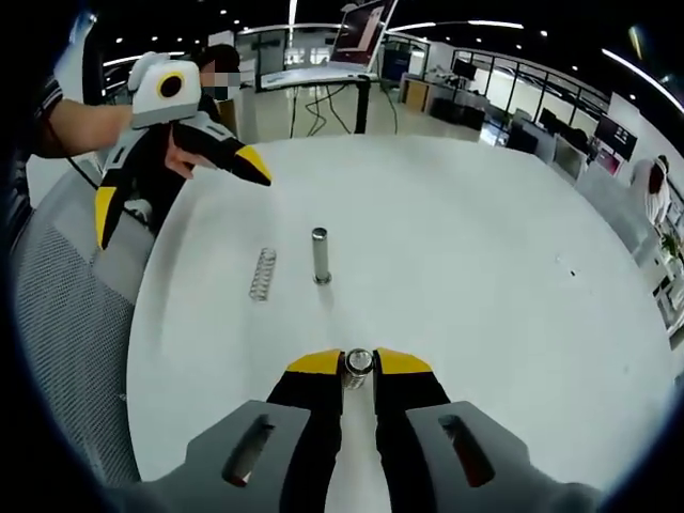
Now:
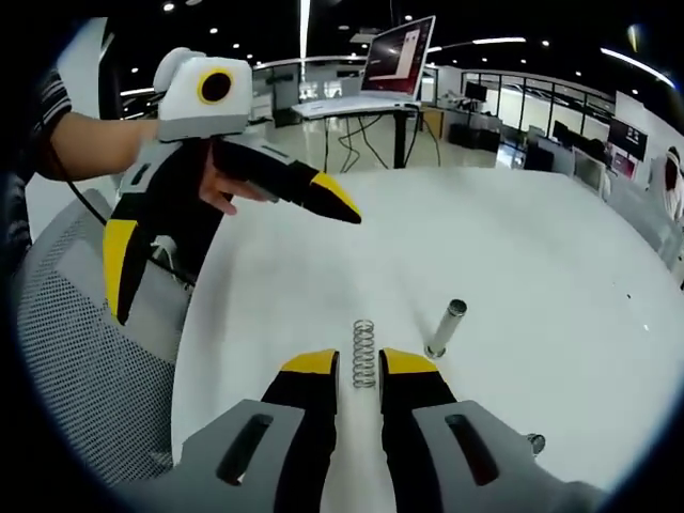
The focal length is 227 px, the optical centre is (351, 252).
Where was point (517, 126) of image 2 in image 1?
[505, 108]
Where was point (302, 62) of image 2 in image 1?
[291, 28]
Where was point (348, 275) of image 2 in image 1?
[270, 218]
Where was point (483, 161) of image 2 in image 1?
[464, 137]
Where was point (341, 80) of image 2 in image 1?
[329, 47]
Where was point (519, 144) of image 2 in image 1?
[504, 125]
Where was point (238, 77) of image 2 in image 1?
[188, 78]
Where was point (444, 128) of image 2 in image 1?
[427, 102]
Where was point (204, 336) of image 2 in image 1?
[161, 265]
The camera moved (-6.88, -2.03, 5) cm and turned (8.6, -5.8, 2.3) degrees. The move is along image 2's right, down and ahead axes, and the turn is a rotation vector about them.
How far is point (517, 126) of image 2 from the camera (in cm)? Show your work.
Same point in image 1: (505, 108)
Lens distortion: too large to triangulate
Depth ~ 332.3 cm
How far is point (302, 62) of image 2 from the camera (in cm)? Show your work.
Same point in image 1: (291, 28)
Lens distortion: too large to triangulate
Depth ~ 344.8 cm
